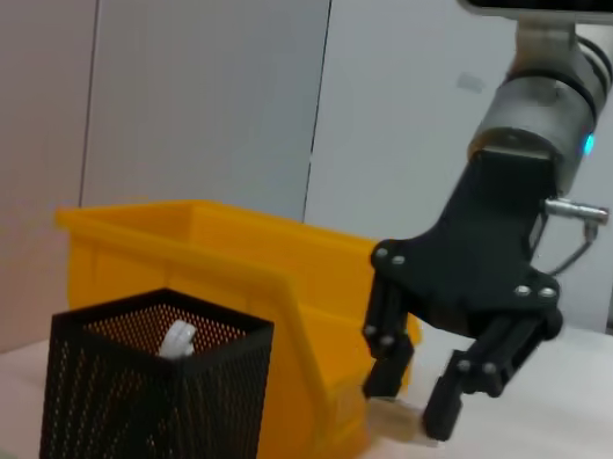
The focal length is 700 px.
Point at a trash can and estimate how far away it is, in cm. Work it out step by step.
Location: (119, 401)
Opposite edges: (48, 374), (267, 374)
Span in pixels = 267 - 48 = 219 px
Actual span ~ 9.6 cm
Distance = focal length * actual span / span in pixels = 700 * 9.6 / 219 = 30.7 cm
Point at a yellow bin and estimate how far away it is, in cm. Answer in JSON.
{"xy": [183, 233], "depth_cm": 57.8}
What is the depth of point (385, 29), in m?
0.91
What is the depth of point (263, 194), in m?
0.85
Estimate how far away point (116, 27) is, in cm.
59.0
